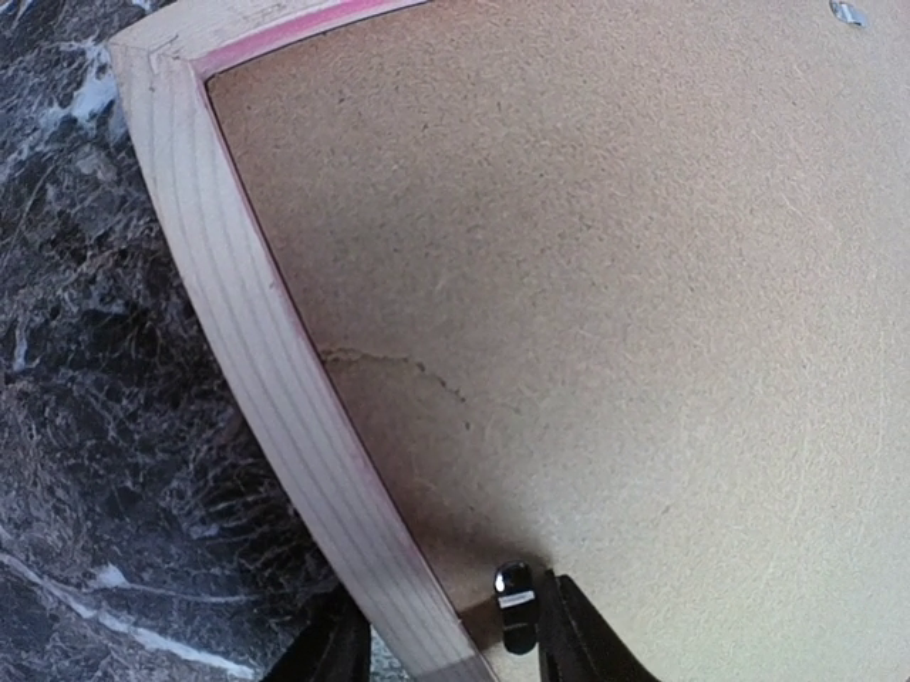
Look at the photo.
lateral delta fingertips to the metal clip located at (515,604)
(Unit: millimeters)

My estimate is 14mm right.

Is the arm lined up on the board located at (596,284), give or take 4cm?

No

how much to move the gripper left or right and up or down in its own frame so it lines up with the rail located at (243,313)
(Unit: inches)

Move the gripper 1.6in left and 2.3in up.

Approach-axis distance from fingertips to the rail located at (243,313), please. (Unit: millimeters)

The rail located at (243,313): 18mm.

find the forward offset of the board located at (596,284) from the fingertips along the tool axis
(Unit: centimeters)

3.2cm.

